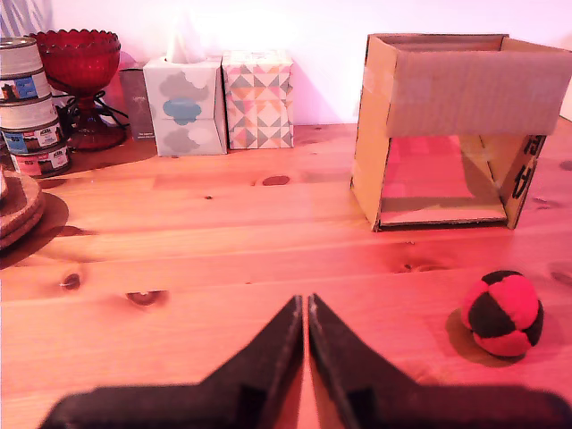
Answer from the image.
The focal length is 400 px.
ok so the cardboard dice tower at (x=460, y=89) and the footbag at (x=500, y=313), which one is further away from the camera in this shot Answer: The cardboard dice tower.
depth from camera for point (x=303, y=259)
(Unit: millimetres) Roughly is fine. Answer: 387 millimeters.
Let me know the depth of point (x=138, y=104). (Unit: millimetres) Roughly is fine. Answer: 630 millimeters.
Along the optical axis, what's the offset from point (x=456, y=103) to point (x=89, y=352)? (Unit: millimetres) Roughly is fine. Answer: -61 millimeters.
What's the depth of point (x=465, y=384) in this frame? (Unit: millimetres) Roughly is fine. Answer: 267 millimeters.
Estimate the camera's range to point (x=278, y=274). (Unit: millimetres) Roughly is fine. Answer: 368 millimeters.
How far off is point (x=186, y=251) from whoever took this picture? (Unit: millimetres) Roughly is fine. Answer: 402 millimeters.
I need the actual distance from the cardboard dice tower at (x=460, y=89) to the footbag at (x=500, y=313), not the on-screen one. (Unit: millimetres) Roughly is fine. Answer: 193 millimeters.
